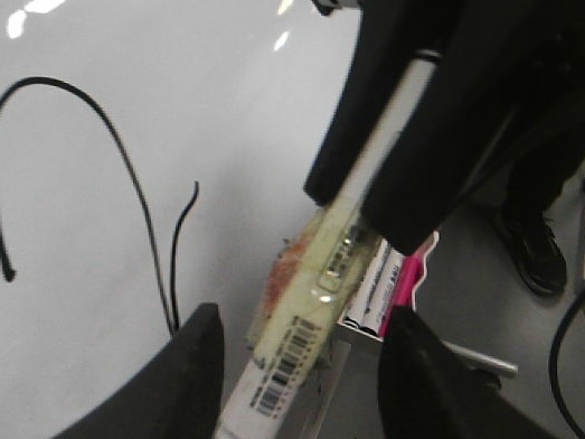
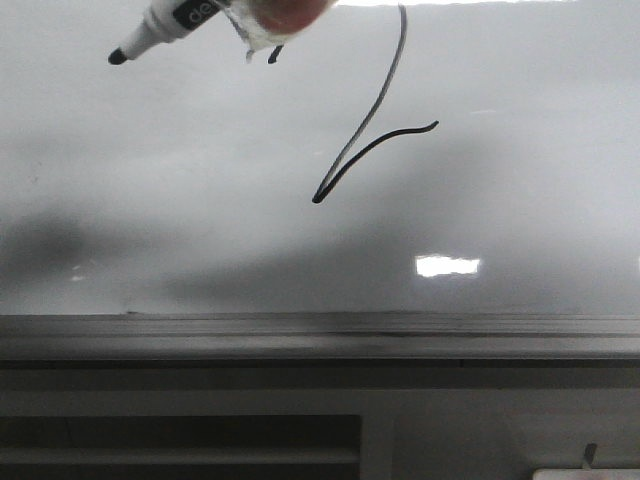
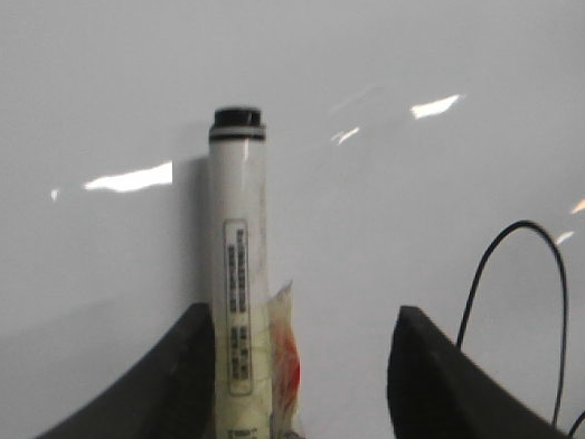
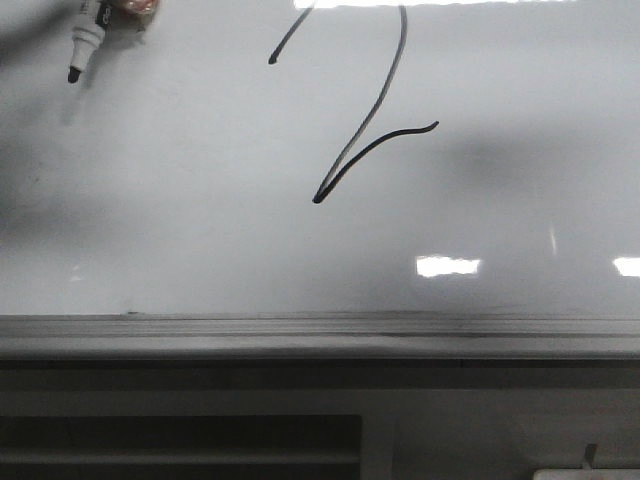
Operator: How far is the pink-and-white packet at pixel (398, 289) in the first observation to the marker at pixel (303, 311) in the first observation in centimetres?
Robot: The distance separating the pink-and-white packet at pixel (398, 289) in the first observation and the marker at pixel (303, 311) in the first observation is roughly 36.5 cm.
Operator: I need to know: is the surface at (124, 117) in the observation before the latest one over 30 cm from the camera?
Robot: No
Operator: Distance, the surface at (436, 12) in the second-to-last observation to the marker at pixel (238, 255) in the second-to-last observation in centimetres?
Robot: The real-world distance between the surface at (436, 12) in the second-to-last observation and the marker at pixel (238, 255) in the second-to-last observation is approximately 11.1 cm.
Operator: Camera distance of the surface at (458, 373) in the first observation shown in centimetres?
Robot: The surface at (458, 373) in the first observation shown is at a depth of 8.7 cm.
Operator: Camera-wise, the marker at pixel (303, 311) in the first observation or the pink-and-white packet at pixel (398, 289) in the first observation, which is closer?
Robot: Of the marker at pixel (303, 311) in the first observation and the pink-and-white packet at pixel (398, 289) in the first observation, the one in front from the camera's view is the marker.
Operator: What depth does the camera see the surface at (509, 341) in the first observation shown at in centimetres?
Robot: The surface at (509, 341) in the first observation shown sits 123.0 cm from the camera.
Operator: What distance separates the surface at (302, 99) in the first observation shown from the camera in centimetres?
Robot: Seen from the camera, the surface at (302, 99) in the first observation shown lies at a depth of 32.0 cm.
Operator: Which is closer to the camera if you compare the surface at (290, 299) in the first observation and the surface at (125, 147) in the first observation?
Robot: When the surface at (290, 299) in the first observation and the surface at (125, 147) in the first observation are compared by distance to the camera, the closer is the surface at (290, 299) in the first observation.
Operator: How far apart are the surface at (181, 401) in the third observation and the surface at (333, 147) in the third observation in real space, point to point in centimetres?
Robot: The vector from the surface at (181, 401) in the third observation to the surface at (333, 147) in the third observation has a length of 10.1 cm.
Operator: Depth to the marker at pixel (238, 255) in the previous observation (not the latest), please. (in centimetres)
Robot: The marker at pixel (238, 255) in the previous observation (not the latest) appears at a camera distance of 13.5 cm.
